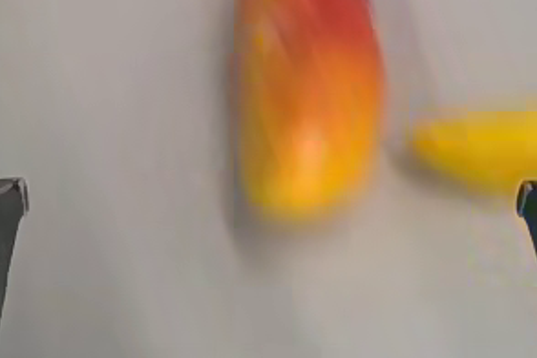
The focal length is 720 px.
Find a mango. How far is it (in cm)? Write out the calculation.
Pixel: (305, 59)
Endpoints: (232, 69), (382, 63)
Span in pixels = √((382 - 232)² + (69 - 63)²) = 150 px
Actual span ≈ 4.7 cm
Distance from the camera = focal length · actual span / span in pixels = 720 · 4.7 / 150 = 22.6 cm
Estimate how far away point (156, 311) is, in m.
0.222
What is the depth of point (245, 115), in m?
0.221
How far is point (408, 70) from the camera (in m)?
0.259
